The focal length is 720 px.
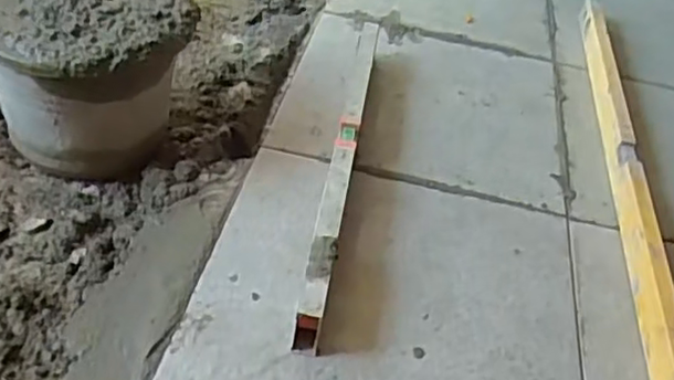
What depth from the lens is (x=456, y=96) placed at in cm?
108.0

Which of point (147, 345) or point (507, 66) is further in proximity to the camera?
point (507, 66)

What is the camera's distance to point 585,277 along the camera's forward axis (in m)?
0.824

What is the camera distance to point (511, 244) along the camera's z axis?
851 millimetres

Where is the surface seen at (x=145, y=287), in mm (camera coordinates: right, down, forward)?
(-195, 99, 729)

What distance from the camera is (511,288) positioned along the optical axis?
0.797 metres

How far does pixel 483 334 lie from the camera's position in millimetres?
740

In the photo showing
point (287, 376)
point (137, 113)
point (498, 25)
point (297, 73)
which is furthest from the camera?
point (498, 25)

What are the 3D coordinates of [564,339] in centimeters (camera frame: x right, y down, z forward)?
(23.7, 15.6, 74.9)

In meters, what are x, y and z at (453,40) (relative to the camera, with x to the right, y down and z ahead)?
(0.200, -0.256, 1.228)

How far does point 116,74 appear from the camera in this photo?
75.0cm

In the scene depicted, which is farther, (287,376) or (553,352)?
(553,352)

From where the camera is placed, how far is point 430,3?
130.9cm

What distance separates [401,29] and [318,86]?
0.844ft

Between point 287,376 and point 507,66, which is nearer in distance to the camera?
point 287,376

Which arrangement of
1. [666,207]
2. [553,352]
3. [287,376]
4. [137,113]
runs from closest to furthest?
[287,376]
[553,352]
[137,113]
[666,207]

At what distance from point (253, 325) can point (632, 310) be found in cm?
41.6

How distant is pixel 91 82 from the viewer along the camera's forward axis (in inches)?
29.10

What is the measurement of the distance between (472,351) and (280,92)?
1.629 feet

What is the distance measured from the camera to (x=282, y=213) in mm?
830

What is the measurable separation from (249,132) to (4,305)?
373mm

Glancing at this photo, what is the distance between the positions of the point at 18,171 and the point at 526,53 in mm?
824

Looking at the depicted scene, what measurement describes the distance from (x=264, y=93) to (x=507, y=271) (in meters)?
0.426
